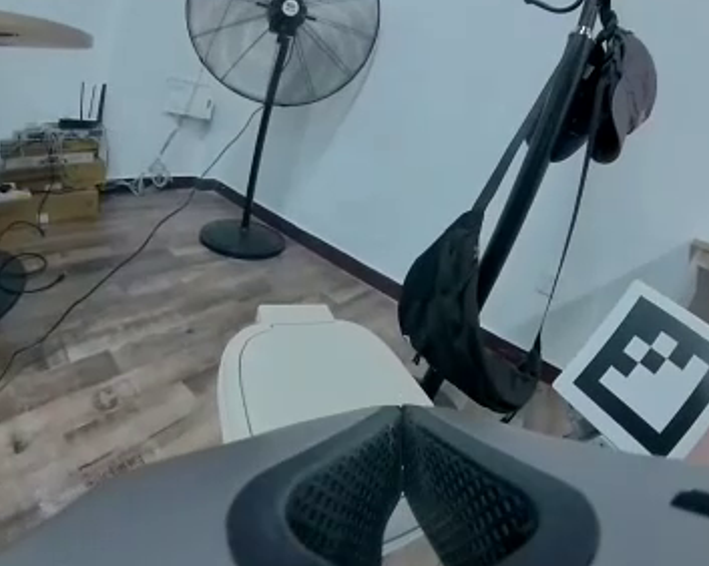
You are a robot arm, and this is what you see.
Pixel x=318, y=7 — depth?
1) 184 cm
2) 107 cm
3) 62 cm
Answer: 2) 107 cm
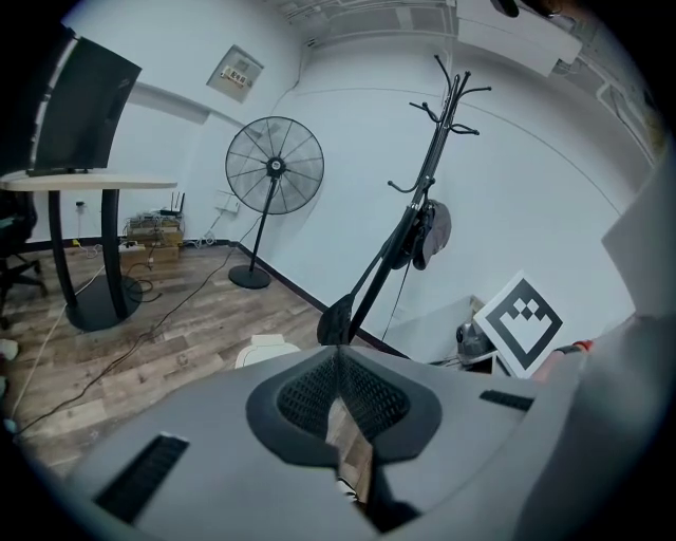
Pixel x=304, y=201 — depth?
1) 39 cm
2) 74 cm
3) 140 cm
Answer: 3) 140 cm
